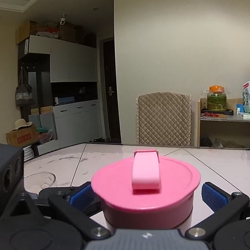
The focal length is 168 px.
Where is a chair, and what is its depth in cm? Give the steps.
Pixel: (164, 118)
Endpoints: (137, 119), (191, 119)
Size in pixels = 191 − 137 = 54 px
Real size ≈ 40.6 cm
Distance = focal length × real size / size in pixels = 168 × 40.6 / 54 = 126.3 cm
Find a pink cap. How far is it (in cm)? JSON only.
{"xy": [145, 190], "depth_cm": 11.0}
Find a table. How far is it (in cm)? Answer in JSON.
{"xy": [236, 168], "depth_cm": 42.2}
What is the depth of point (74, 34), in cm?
217.6
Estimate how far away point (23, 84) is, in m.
1.725
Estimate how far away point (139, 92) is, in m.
1.395
